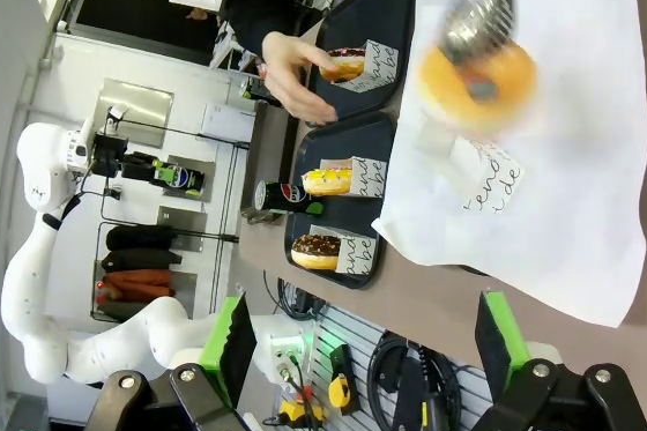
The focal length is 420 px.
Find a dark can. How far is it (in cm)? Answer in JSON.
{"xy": [275, 197], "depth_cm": 68.1}
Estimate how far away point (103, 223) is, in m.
3.260
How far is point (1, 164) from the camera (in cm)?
258.8
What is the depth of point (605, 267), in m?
0.276
